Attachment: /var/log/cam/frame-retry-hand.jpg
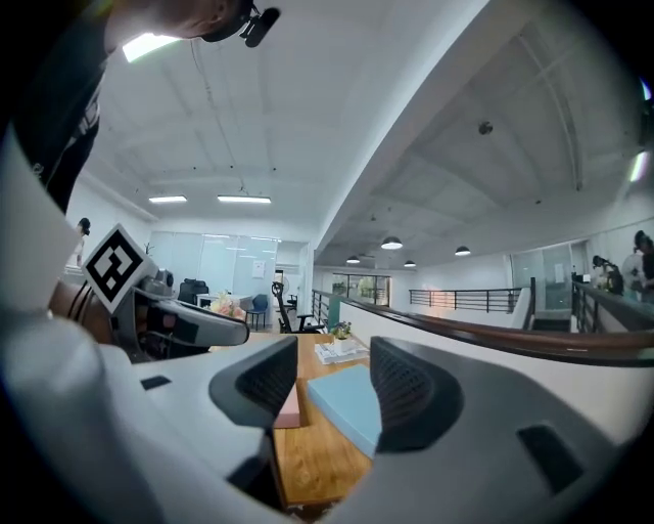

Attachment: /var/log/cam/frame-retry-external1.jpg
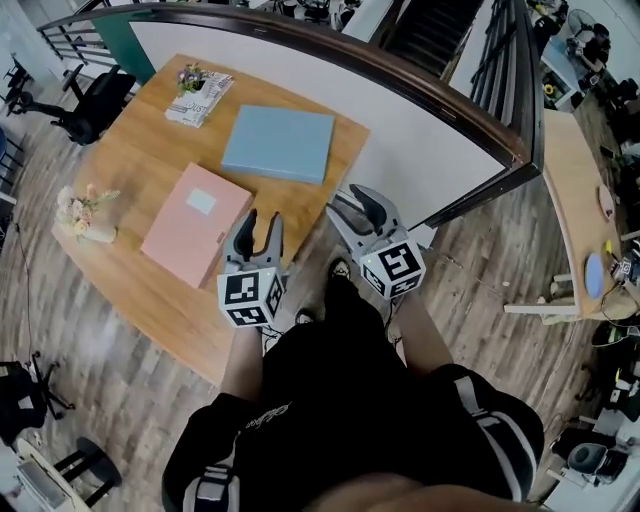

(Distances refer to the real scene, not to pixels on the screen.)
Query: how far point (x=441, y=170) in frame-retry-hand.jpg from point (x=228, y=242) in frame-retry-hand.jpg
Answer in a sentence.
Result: A string stretched from point (x=441, y=170) in frame-retry-hand.jpg to point (x=228, y=242) in frame-retry-hand.jpg would measure 573 cm.
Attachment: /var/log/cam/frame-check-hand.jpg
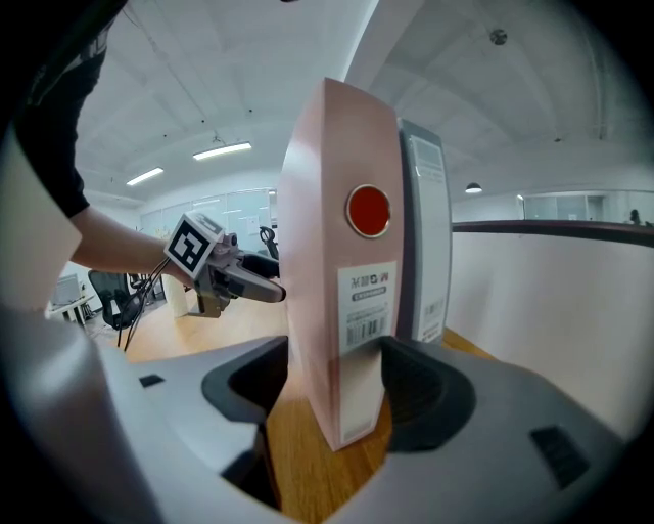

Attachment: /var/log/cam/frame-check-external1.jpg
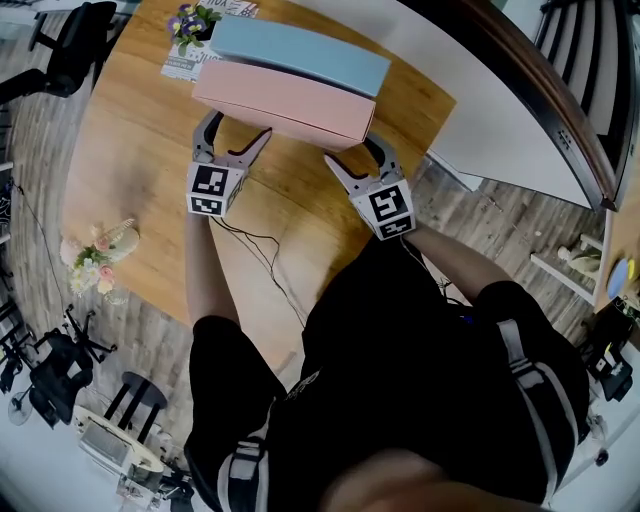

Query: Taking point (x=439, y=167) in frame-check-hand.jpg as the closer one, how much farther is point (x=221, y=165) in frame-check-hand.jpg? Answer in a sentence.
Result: The depth of point (x=221, y=165) in frame-check-hand.jpg minus the depth of point (x=439, y=167) in frame-check-hand.jpg comes out to 310 cm.
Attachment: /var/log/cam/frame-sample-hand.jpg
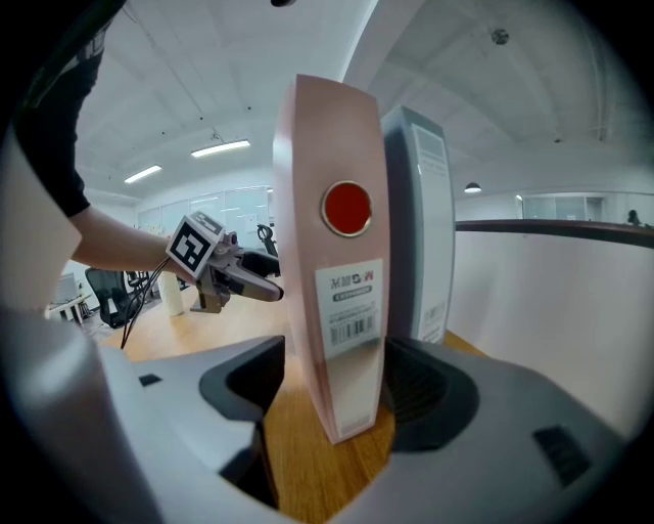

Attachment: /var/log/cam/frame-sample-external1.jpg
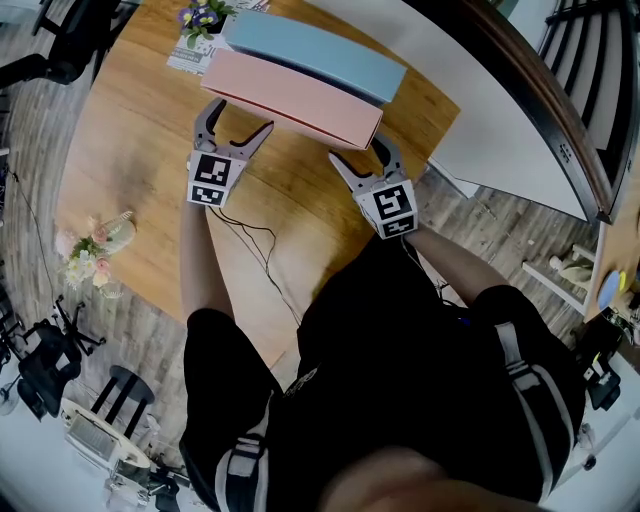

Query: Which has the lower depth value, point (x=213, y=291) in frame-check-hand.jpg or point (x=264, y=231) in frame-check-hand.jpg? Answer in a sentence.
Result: When point (x=213, y=291) in frame-check-hand.jpg and point (x=264, y=231) in frame-check-hand.jpg are compared by distance to the camera, the closer is point (x=213, y=291) in frame-check-hand.jpg.
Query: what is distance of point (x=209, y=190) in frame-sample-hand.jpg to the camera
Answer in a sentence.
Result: Relative to the camera, point (x=209, y=190) in frame-sample-hand.jpg sits at a depth of 323 cm.
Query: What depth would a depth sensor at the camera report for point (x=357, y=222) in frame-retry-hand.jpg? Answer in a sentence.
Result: From the lens, point (x=357, y=222) in frame-retry-hand.jpg is about 537 cm away.
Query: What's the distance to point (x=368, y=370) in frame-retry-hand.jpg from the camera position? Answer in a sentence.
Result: Point (x=368, y=370) in frame-retry-hand.jpg appears at a camera distance of 49 cm.
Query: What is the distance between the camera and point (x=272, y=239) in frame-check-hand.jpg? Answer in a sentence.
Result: As far as I can tell, point (x=272, y=239) in frame-check-hand.jpg is 152 cm from the camera.
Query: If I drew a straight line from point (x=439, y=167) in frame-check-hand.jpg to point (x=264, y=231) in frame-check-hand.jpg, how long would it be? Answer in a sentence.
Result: The Euclidean distance from point (x=439, y=167) in frame-check-hand.jpg to point (x=264, y=231) in frame-check-hand.jpg measures 166 cm.
